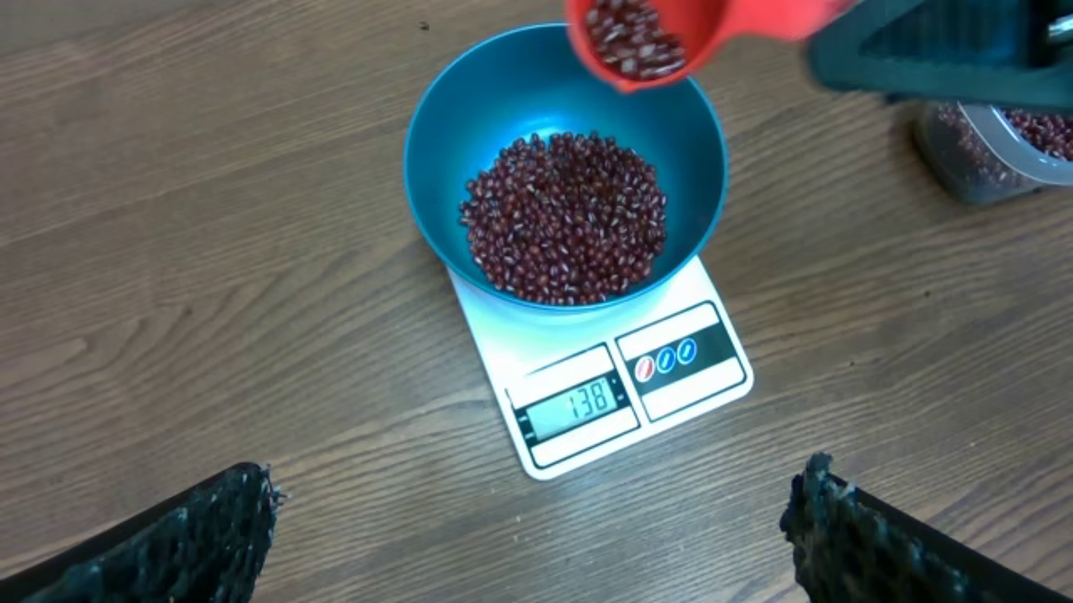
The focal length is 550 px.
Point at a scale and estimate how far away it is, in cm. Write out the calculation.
Pixel: (609, 374)
Edge pixels: (490, 379), (716, 293)
Size in the image = √((716 - 490)² + (379 - 293)²) = 242 px
True size ≈ 15.1 cm
Depth = focal length · true size / size in the image = 550 · 15.1 / 242 = 34.3 cm
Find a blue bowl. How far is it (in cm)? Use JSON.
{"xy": [515, 89], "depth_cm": 33.1}
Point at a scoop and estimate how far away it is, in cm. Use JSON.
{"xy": [694, 27], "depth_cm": 19.8}
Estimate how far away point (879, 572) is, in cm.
7.5
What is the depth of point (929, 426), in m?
0.34
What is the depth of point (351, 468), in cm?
33.4
